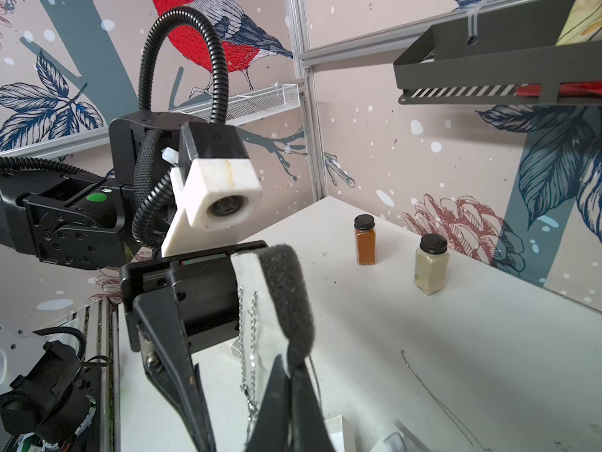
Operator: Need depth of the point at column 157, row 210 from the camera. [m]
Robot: Its depth is about 0.161 m.
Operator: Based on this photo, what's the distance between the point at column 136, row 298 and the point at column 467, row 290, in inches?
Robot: Looks like 22.0 in.
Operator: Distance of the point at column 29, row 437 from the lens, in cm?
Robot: 36.5 cm or so.
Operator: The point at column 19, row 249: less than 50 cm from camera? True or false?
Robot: true
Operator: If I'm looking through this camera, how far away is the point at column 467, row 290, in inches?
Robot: Around 20.0 in.
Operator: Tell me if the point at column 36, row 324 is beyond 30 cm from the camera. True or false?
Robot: true
